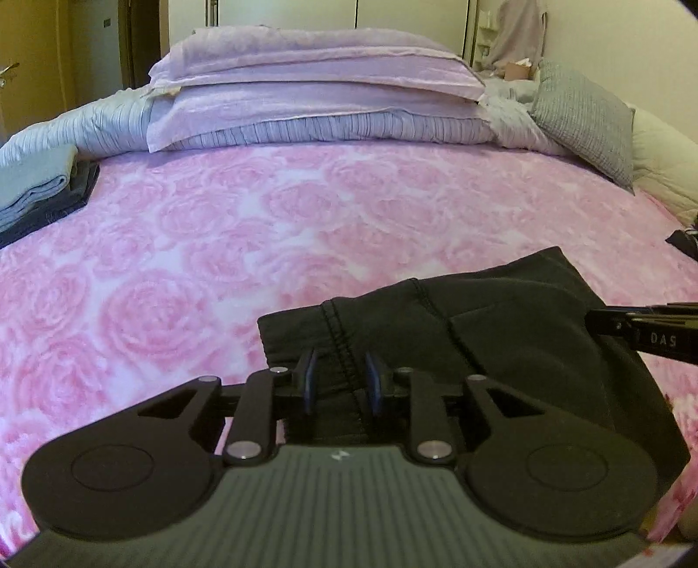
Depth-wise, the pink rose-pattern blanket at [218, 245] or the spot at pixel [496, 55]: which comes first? the pink rose-pattern blanket at [218, 245]
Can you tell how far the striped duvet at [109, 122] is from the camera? about 531 millimeters
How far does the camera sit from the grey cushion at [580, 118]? about 684 millimeters
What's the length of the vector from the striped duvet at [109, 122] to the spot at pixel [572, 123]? about 1184 millimeters
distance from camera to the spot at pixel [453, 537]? about 38 millimeters
